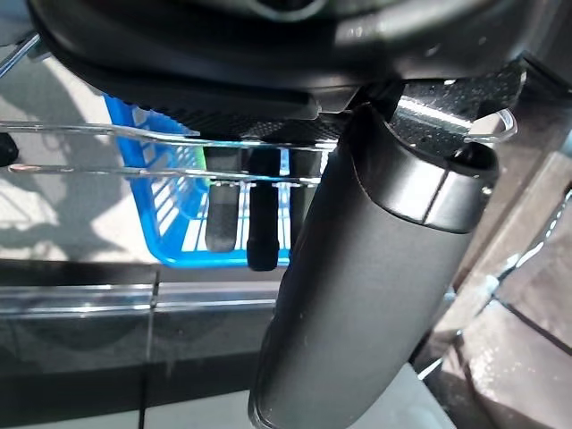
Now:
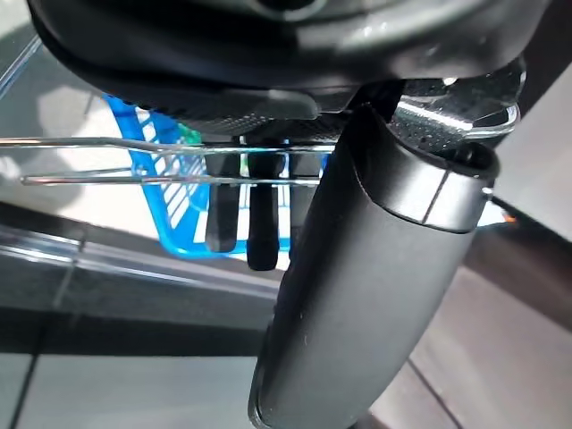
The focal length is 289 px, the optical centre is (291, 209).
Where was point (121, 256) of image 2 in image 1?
[197, 291]
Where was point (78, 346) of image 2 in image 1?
[180, 392]
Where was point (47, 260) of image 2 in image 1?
[127, 311]
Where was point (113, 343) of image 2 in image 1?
[214, 383]
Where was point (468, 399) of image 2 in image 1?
out of view
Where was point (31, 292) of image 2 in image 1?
[122, 348]
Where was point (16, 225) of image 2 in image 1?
[91, 283]
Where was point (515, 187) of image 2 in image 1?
out of view
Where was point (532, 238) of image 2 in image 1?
out of view
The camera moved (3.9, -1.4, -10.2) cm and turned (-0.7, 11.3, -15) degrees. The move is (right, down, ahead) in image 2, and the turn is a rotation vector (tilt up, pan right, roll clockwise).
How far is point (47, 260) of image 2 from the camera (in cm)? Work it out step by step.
Match in image 1: (127, 311)
Lens distortion: small
Corrected for the turn = (127, 311) rotated by (0.7, -11.3, 15) degrees = (17, 262)
Shift in x = 17 - 47 = -30 px
Pixels from centre = 17 - 291 = -274 px
Depth = (focal length * move right - pixels from centre * move ahead) / shift = (289 * 3.9 - (-274) * (-10.2)) / (-30) = (1127.1 - 2794.8) / (-30) = -1667.7 / (-30) = 55.6 cm
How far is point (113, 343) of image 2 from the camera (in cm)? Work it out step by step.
Match in image 1: (214, 383)
Lens distortion: small
Corrected for the turn = (214, 383) rotated by (0.7, -11.3, 15) degrees = (103, 358)
Shift in y = 358 - 343 = 15 px
Pixels from centre = 358 - 209 = 149 px
Depth = (focal length * move down - pixels from centre * move ahead) / shift = (289 * (-1.4) - 149 * (-10.2)) / 15 = (-404.6 - (-1519.8)) / 15 = 1115.2 / 15 = 74.3 cm
